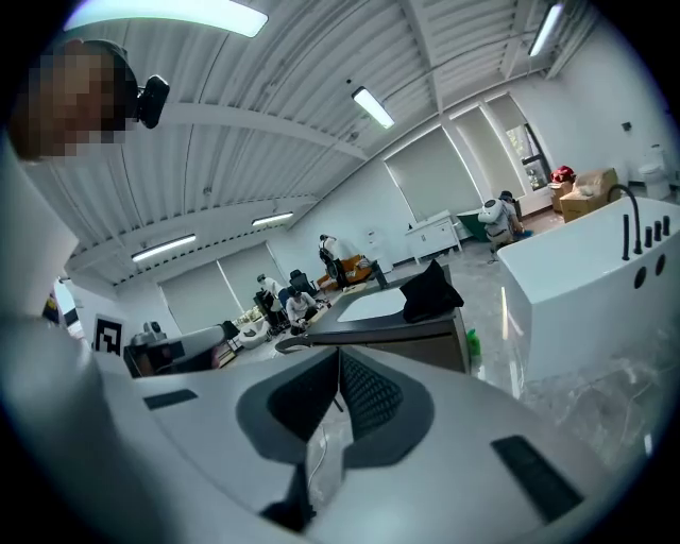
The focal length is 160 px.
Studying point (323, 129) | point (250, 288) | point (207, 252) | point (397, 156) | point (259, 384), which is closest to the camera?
point (259, 384)

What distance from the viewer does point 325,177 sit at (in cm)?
382.7

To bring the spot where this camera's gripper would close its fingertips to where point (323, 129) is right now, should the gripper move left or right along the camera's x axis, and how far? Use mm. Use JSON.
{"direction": "left", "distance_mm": 256}

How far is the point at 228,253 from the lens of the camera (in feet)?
13.65

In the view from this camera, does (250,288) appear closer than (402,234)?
No

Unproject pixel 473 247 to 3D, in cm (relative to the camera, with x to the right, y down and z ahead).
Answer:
(260.4, -40.9, 258.0)

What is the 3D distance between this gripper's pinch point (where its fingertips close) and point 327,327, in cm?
82.6

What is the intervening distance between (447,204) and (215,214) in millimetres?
4849

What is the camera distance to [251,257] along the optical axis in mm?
4720

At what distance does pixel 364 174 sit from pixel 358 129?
1.40 meters

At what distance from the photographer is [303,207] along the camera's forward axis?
4.95 m

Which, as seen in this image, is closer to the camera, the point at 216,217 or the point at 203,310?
the point at 216,217

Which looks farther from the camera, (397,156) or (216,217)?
(397,156)

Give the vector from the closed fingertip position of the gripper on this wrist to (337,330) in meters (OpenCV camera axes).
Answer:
(-0.008, 0.272, 0.684)

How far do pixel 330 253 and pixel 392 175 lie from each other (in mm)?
2515

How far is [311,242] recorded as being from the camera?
5.38 metres

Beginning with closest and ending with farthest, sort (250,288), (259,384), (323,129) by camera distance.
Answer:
(259,384), (323,129), (250,288)

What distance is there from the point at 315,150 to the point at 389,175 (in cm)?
190.0

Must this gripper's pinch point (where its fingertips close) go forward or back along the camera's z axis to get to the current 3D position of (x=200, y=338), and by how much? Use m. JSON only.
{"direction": "forward", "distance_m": 0.044}

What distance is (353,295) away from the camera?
3.922 ft

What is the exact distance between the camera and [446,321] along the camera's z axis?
451mm

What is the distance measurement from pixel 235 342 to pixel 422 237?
5329 millimetres

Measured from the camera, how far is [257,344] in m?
3.45

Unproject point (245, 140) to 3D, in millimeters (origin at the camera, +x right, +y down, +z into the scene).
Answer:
(-1203, -1627, 1541)

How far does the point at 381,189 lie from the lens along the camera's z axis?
3.67 meters

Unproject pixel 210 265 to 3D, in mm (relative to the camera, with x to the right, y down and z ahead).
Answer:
(-3695, -81, 3840)

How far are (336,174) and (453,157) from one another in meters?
2.86
